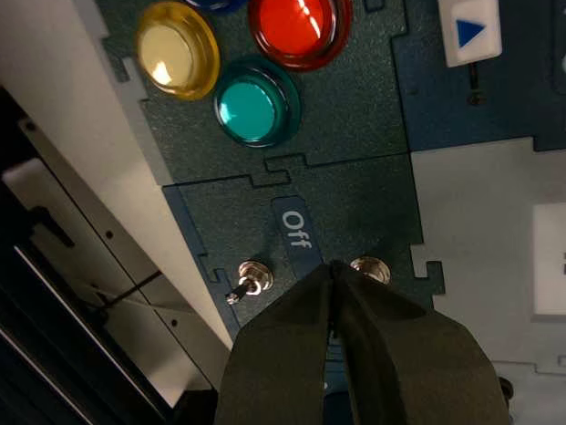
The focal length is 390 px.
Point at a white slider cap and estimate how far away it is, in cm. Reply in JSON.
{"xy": [472, 47], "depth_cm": 9.8}
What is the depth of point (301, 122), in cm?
13.8
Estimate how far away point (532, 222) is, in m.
0.132
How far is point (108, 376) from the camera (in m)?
0.392
